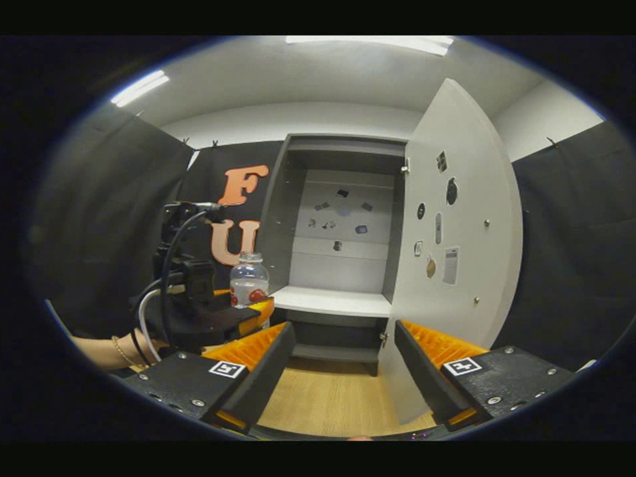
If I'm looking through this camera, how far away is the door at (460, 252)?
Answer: 21.3 cm
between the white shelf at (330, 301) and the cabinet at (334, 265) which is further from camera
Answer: The cabinet
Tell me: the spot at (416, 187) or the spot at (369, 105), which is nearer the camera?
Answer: The spot at (416, 187)
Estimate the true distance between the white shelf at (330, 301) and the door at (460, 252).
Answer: 49.8 cm
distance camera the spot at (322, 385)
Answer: 50.2 cm
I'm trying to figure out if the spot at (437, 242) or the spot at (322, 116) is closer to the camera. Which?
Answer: The spot at (437, 242)
